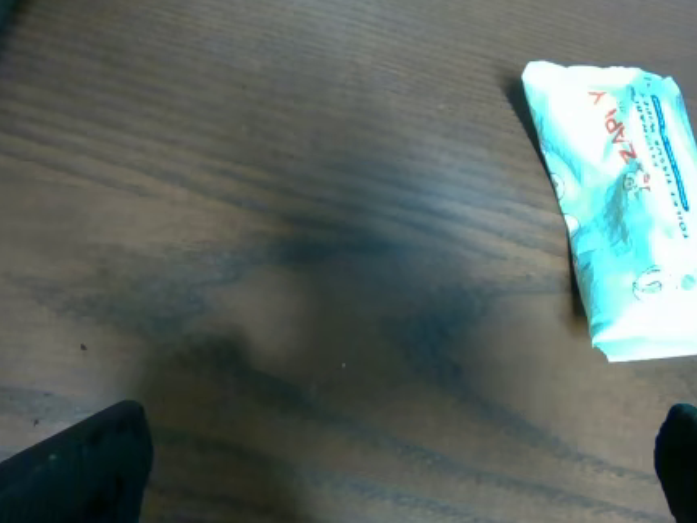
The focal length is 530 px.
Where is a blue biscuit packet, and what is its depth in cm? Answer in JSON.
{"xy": [671, 304], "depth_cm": 18.1}
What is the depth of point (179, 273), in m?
0.176
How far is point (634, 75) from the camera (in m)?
0.207
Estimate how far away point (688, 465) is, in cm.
8.5
